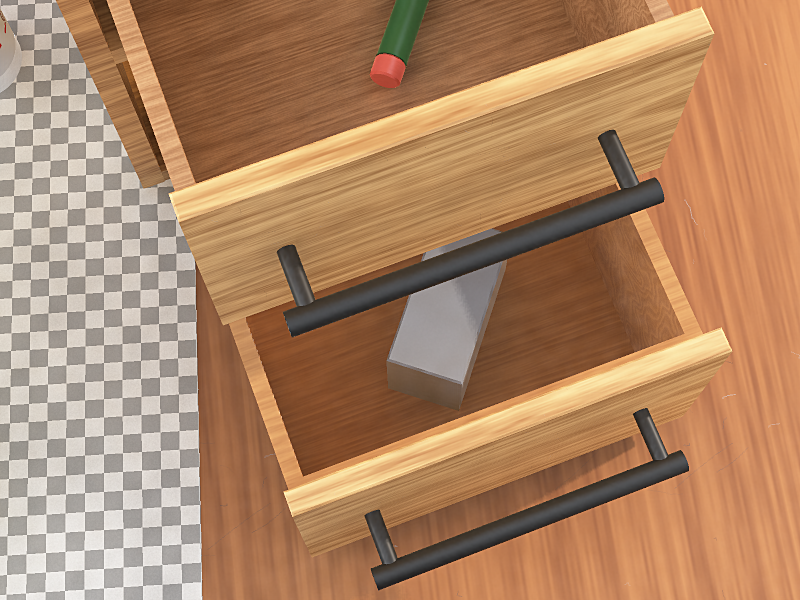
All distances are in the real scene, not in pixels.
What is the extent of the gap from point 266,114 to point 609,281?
22.2 centimetres

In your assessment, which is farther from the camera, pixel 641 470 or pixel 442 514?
pixel 442 514

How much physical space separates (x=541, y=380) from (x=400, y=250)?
0.176 meters

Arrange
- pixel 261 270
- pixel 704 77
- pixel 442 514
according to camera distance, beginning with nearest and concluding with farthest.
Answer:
pixel 261 270
pixel 442 514
pixel 704 77

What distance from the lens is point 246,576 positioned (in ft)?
2.547

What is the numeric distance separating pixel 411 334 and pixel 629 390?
5.02 inches

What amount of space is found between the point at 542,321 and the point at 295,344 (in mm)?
134

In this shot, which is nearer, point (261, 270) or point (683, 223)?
point (261, 270)

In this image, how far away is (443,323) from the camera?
739 mm

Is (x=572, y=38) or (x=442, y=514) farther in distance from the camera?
(x=442, y=514)

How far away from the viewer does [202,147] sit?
0.674 meters

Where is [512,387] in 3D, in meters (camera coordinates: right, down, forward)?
(0.060, 0.047, 0.788)

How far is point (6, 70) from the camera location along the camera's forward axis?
0.850 m

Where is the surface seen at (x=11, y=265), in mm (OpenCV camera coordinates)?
(-219, -19, 829)

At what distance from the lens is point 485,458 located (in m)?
0.682

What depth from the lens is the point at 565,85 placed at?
1.777 feet

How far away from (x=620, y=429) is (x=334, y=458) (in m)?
0.151

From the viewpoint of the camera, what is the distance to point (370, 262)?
0.644m

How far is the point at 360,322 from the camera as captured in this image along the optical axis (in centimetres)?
80.0

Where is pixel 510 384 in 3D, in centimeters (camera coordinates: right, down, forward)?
(5.9, 4.5, 78.9)

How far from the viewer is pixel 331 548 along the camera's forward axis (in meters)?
0.759

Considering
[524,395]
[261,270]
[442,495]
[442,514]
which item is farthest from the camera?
[442,514]
